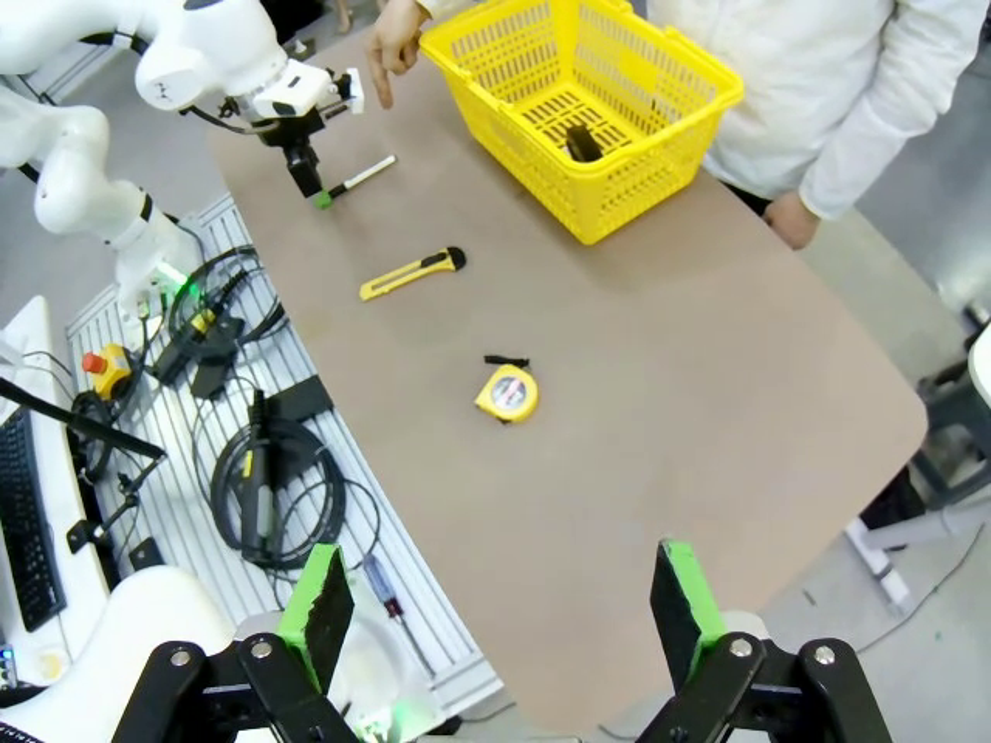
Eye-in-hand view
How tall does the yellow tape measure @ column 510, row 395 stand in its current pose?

about 2.3 centimetres

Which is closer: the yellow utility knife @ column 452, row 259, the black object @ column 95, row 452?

the yellow utility knife

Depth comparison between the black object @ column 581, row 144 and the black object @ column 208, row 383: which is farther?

the black object @ column 208, row 383

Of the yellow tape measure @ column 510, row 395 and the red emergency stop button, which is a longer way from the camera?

the red emergency stop button

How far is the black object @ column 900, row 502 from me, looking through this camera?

about 127.7 centimetres

